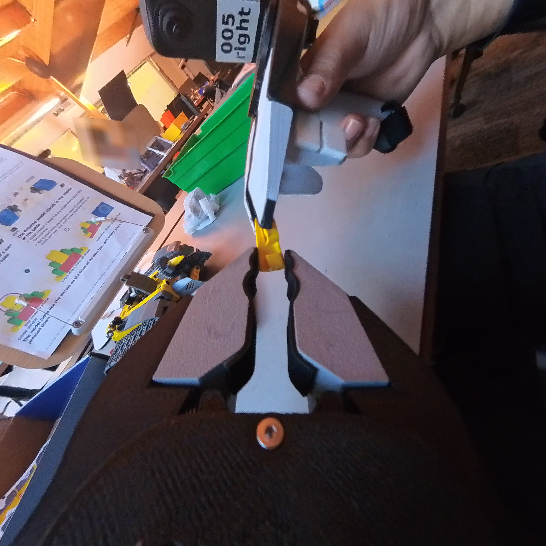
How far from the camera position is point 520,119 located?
3.015ft

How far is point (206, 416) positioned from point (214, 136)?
478 mm

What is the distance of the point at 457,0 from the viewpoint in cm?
14.8

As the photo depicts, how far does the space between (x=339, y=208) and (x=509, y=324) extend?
0.17 metres

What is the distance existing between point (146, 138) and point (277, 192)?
223.9cm

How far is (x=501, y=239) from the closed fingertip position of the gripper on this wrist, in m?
0.21

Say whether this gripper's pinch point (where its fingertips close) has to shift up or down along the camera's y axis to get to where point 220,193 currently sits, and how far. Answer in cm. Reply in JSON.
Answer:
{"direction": "up", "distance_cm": 16.7}

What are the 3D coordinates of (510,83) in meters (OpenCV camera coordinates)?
(1.081, -0.865, 1.045)

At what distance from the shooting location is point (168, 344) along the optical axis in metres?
0.07

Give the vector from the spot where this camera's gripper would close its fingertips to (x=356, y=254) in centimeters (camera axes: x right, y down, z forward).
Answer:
(7.0, -0.1, 4.1)

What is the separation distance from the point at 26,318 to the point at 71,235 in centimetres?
14.6

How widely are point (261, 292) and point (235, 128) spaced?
1.085 feet

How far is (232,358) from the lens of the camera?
0.228ft

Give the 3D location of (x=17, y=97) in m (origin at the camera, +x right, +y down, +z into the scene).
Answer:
(-5.156, -3.534, 4.617)

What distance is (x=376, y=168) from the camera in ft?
0.77

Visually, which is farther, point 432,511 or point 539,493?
point 539,493

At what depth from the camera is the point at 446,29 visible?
157 mm

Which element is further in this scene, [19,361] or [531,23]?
[19,361]

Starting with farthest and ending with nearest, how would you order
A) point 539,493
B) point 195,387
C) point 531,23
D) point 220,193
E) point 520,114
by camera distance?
point 520,114 → point 220,193 → point 531,23 → point 539,493 → point 195,387

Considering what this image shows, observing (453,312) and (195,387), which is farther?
(453,312)

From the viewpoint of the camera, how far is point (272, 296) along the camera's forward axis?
9.02 inches

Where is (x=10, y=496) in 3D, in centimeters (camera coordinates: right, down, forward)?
(-34.6, 29.6, 30.3)

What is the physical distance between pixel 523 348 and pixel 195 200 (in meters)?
0.49

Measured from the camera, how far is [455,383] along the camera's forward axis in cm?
17.7

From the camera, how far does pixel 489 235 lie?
0.21 metres

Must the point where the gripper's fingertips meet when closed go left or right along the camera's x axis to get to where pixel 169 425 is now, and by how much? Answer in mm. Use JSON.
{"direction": "left", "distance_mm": 23}

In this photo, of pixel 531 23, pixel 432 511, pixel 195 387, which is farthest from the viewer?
pixel 531 23
